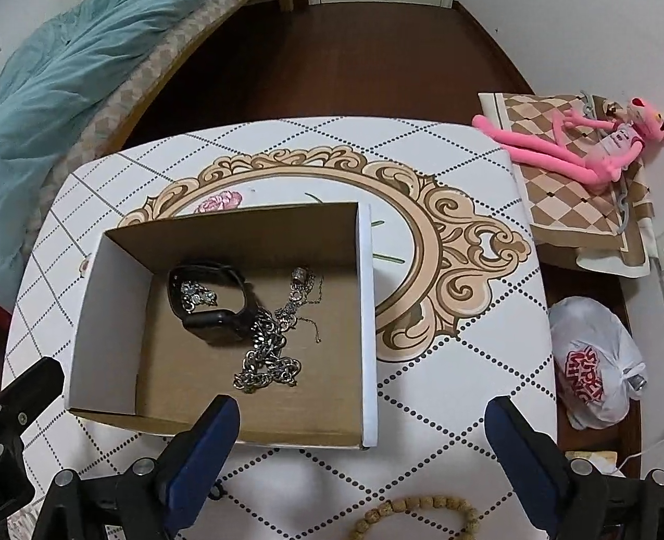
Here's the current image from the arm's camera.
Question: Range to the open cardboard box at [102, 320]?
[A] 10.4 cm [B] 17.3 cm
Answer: B

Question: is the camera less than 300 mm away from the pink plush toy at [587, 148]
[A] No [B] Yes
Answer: A

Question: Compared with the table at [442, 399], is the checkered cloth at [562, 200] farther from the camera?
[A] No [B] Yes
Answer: B

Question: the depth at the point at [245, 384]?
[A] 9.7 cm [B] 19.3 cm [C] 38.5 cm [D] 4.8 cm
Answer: B

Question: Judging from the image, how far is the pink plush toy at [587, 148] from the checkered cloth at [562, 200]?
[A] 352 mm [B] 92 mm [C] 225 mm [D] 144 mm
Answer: C

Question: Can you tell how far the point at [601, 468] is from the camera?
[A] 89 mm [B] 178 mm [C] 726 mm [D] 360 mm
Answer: D

